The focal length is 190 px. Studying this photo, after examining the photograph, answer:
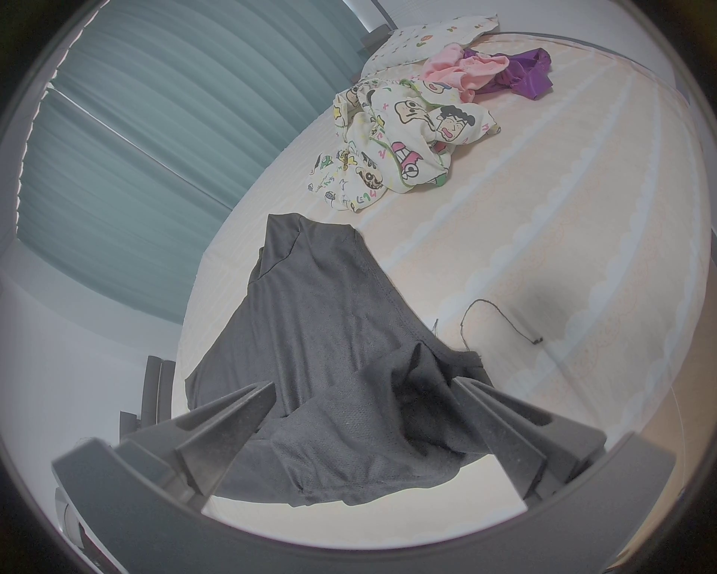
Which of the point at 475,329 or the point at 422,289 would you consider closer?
the point at 475,329

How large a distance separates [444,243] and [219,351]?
43.9cm

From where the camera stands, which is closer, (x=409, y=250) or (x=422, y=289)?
(x=422, y=289)

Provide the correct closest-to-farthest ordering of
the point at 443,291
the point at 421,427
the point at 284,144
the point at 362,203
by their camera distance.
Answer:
the point at 421,427, the point at 443,291, the point at 362,203, the point at 284,144

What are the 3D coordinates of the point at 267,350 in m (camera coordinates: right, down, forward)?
(-0.124, 0.087, 0.244)

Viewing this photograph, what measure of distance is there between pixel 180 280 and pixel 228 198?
1033 millimetres

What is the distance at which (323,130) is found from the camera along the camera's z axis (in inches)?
23.52

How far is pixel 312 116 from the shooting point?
3.568 feet

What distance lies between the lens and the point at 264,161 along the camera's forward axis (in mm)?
1174

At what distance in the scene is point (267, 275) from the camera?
309 millimetres

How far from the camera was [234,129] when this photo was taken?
94.2 cm

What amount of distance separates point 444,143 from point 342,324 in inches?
9.50

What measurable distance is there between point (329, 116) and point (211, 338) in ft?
3.15

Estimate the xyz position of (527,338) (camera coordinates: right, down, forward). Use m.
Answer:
(0.114, 0.035, 0.102)

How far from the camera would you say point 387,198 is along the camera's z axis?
0.774 ft

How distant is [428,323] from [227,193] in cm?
165.7

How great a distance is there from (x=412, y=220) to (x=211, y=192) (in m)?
1.62

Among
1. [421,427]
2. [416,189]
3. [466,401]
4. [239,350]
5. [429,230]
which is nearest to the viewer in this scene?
[466,401]

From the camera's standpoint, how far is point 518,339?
4.19 inches

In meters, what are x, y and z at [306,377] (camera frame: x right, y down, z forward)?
(-0.055, 0.095, 0.189)

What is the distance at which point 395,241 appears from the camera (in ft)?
0.66

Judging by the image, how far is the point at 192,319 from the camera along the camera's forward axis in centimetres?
66.3

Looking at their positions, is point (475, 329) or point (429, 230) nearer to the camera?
point (475, 329)
